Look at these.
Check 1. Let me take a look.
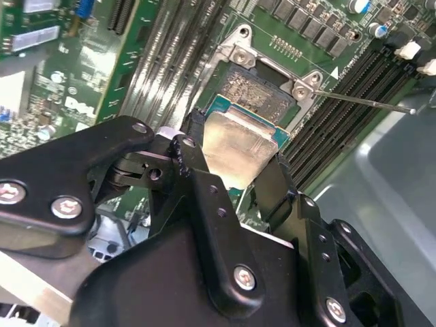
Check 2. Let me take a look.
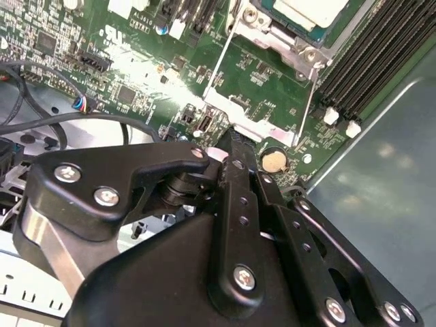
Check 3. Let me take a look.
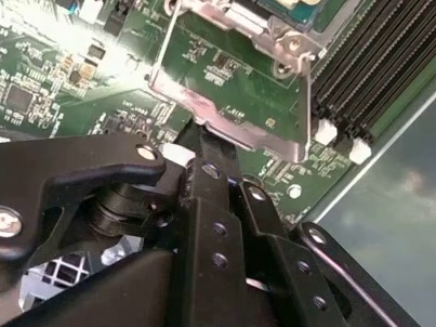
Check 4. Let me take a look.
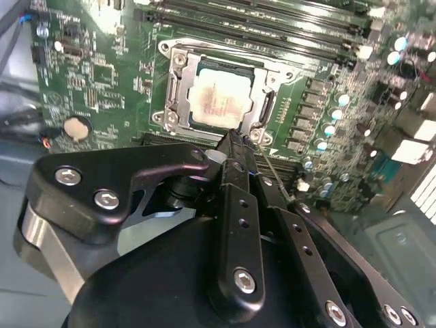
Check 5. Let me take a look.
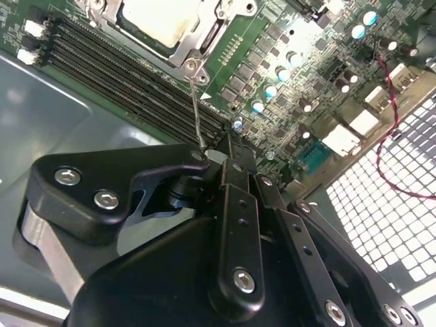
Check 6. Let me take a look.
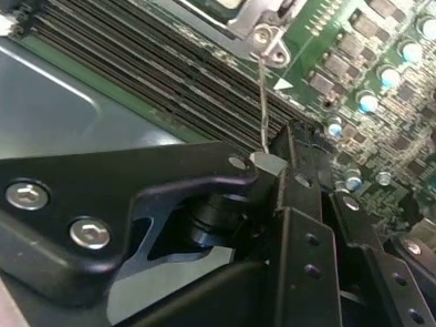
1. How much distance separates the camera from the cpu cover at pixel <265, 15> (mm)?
187
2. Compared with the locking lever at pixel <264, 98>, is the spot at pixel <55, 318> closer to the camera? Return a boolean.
True
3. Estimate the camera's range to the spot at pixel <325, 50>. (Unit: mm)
193
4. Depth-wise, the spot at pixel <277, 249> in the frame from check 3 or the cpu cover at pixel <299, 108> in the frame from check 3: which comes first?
spot at pixel <277, 249> in the frame from check 3
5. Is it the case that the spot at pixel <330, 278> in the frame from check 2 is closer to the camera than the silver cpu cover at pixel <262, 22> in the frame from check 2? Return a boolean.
True
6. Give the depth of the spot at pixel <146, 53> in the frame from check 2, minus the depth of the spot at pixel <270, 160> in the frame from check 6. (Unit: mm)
47
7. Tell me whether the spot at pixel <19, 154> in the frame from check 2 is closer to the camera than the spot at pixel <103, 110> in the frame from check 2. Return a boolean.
True
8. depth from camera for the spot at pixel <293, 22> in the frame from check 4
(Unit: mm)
182
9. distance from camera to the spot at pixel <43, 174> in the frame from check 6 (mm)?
80
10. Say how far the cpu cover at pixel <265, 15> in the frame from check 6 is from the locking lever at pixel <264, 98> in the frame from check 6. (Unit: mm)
38
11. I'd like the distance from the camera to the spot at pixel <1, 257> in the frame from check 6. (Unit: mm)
71
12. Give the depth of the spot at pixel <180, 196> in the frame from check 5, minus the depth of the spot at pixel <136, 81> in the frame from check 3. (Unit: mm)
-89
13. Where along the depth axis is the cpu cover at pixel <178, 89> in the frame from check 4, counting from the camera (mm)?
205
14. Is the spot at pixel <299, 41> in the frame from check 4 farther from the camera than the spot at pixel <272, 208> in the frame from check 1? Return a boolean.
True
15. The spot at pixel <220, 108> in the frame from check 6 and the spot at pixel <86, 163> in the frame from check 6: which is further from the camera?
spot at pixel <220, 108> in the frame from check 6
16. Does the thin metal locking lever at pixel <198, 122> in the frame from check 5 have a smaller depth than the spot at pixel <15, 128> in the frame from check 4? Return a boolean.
True
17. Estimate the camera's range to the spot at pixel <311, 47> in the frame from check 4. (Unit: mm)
190
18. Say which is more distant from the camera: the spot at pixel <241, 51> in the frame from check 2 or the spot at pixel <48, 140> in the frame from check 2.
spot at pixel <48, 140> in the frame from check 2
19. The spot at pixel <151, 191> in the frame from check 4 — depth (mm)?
95
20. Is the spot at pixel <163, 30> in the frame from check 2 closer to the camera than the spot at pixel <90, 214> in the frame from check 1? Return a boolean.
False
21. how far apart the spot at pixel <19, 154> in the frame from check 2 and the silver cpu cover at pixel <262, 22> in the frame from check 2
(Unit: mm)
171
